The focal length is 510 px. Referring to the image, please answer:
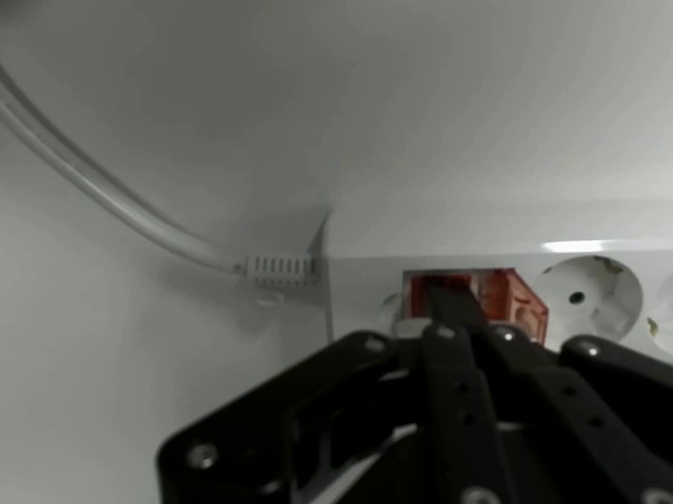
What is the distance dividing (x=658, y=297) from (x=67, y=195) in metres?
0.23

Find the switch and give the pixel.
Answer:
(417, 300)

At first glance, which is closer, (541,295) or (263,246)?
(541,295)

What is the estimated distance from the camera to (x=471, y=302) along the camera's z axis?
14.6 centimetres

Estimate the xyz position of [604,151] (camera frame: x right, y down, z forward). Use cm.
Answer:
(10.3, -3.8, 19.4)

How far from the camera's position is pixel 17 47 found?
7.32 inches

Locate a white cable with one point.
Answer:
[85, 183]

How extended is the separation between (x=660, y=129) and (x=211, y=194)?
0.572 feet

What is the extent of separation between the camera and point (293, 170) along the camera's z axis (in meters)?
0.20

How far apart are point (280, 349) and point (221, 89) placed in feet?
0.39

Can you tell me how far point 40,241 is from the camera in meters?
0.22

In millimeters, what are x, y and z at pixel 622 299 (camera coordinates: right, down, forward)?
(103, 17, 181)

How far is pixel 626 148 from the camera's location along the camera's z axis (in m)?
0.19

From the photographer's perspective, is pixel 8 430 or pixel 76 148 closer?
pixel 76 148

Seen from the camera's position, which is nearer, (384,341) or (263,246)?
(384,341)

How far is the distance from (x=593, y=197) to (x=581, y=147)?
0.072 ft

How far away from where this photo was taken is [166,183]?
0.679 feet

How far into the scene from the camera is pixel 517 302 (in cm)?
16.5

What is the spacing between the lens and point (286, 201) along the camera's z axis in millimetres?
208
